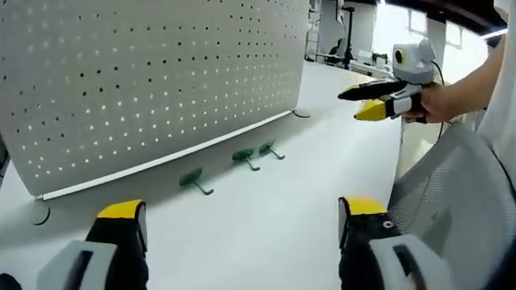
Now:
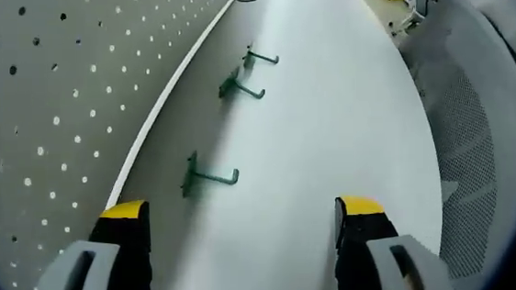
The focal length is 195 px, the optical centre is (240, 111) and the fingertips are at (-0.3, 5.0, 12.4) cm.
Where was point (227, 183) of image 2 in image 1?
[203, 192]
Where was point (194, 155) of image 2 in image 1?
[199, 170]
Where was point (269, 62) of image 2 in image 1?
[276, 157]
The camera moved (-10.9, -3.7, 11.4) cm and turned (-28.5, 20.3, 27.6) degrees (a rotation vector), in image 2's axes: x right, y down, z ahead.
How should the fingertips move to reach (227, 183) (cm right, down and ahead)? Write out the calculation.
Same point in image 1: (203, 192)
Lens distortion: small
Corrected for the turn = (203, 192) rotated by (28.5, -20.3, -27.6) degrees = (153, 121)
Disparity in x = 153 - 227 = -74 px
Pixels from centre = 153 - 240 = -87 px
Depth = (focal length * move right - pixels from centre * move ahead) / disparity = (195 * (-10.9) - (-87) * 11.4) / (-74) = (-2125.5 - (-991.8)) / (-74) = -1133.7 / (-74) = 15.3 cm
Right of the camera ≈ -1.1 cm
Down from the camera ≈ 5.9 cm
Offset = (right, down, depth) - fingertips = (-1.1, 5.9, 15.3) - (-0.3, 5.0, 12.4) = (-0.8, 0.9, 2.9) cm
If I closed now, would that point be between the fingertips? no
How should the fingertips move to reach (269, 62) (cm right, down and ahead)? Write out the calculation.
Same point in image 1: (276, 157)
Lens distortion: small
Corrected for the turn = (276, 157) rotated by (28.5, -20.3, -27.6) degrees = (201, 55)
Disparity in x = 201 - 269 = -68 px
Pixels from centre = 201 - 240 = -39 px
Depth = (focal length * move right - pixels from centre * move ahead) / disparity = (195 * (-10.9) - (-39) * 11.4) / (-68) = (-2125.5 - (-444.6)) / (-68) = -1680.9 / (-68) = 24.7 cm
Right of the camera ≈ 3.7 cm
Down from the camera ≈ -6.4 cm
Offset = (right, down, depth) - fingertips = (3.7, -6.4, 24.7) - (-0.3, 5.0, 12.4) = (4.0, -11.4, 12.3) cm
If I closed now, would that point be between the fingertips? no
